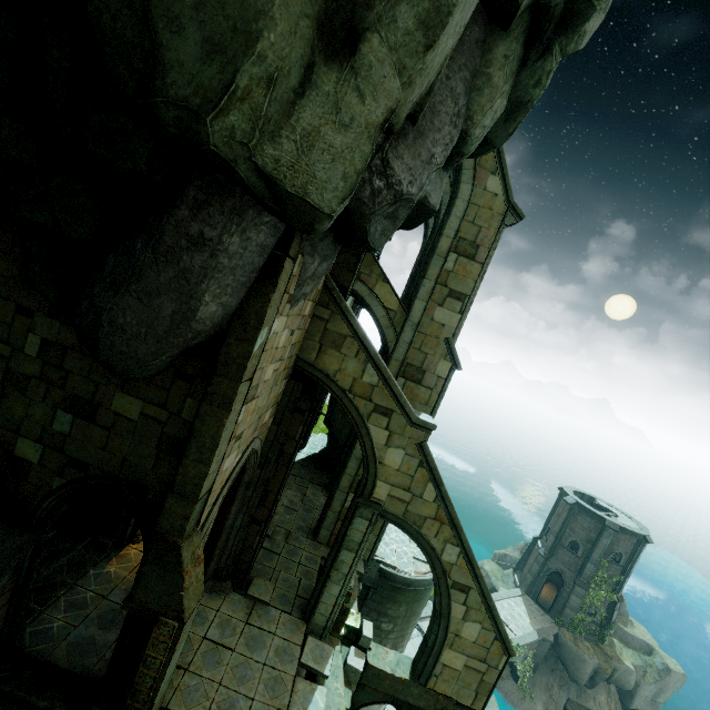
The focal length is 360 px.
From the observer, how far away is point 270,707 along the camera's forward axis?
864 centimetres

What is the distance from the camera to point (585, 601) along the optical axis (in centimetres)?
2947

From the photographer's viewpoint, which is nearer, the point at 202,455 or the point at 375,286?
the point at 202,455

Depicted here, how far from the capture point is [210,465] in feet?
21.7

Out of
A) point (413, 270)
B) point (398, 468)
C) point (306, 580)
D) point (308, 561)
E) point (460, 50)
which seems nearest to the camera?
point (460, 50)

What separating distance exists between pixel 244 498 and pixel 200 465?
5.01 metres

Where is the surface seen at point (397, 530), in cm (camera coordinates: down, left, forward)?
(933, -227, 1884)

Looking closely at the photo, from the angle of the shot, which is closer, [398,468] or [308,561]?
[398,468]

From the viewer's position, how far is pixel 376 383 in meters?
10.4

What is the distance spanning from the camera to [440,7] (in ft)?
15.8

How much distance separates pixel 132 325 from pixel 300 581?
443 inches

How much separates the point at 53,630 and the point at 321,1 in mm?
13510

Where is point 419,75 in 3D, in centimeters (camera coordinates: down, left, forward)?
(-422, -98, 537)

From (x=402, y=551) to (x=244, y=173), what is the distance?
58.0 ft

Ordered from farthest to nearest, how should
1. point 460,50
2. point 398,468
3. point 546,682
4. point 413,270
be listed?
1. point 546,682
2. point 413,270
3. point 398,468
4. point 460,50

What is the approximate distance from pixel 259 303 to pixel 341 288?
4485 mm

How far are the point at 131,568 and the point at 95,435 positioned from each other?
6678 millimetres

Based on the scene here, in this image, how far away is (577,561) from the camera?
30.3 m

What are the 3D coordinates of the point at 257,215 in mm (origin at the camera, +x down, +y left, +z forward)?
(-2155, 1503, 5496)

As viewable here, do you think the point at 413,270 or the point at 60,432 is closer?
the point at 60,432

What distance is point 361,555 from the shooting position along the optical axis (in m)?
10.9

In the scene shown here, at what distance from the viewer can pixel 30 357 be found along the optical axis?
22.0 feet

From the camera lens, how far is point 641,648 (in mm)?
31484
